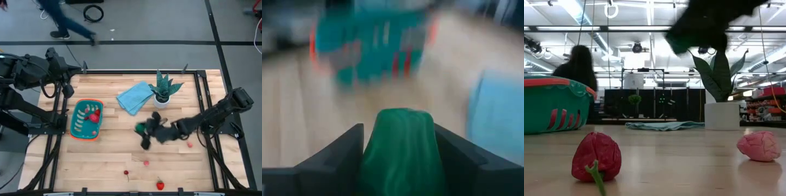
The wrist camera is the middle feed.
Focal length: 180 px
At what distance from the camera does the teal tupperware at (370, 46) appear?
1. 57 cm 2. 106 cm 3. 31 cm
3.

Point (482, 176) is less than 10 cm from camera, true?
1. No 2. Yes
2.

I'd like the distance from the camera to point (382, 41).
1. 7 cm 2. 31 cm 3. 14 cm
2.

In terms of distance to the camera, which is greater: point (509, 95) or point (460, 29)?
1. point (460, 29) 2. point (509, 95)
1.

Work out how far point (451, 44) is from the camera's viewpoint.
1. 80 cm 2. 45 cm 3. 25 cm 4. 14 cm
2.

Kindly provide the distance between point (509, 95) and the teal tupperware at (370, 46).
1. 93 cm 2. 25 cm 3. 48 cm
2.

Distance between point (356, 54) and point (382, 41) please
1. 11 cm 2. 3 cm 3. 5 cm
3.

